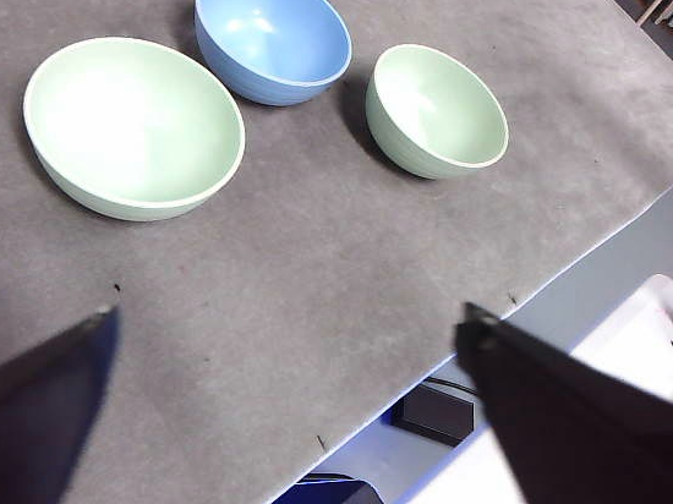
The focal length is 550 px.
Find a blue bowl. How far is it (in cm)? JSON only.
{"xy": [274, 42], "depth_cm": 51.7}
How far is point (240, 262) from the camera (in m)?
0.393
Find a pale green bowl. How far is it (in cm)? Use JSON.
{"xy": [136, 130], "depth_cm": 40.7}
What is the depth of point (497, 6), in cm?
75.2
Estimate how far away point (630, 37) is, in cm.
86.5
